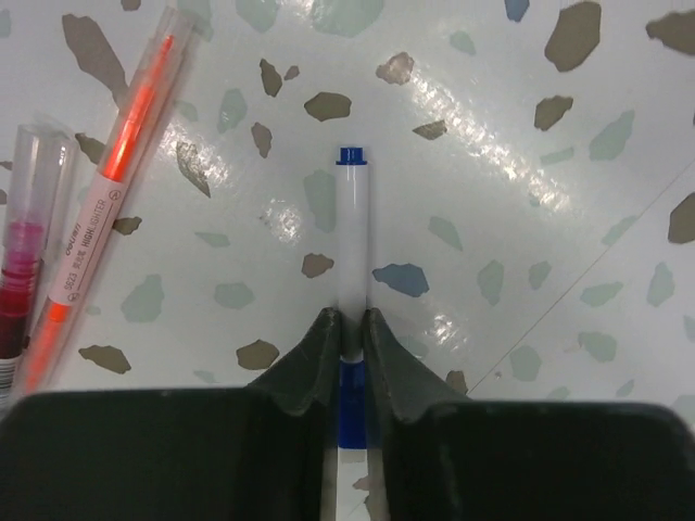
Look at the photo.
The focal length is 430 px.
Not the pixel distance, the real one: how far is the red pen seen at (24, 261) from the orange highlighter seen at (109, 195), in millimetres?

39

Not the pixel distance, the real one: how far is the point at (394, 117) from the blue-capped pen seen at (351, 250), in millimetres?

44

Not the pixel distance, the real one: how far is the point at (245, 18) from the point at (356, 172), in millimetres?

54

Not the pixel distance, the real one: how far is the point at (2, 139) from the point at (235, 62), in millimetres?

80

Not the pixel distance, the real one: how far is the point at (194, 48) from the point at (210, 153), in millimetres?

30

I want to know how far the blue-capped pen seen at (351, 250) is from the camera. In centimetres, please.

14.1

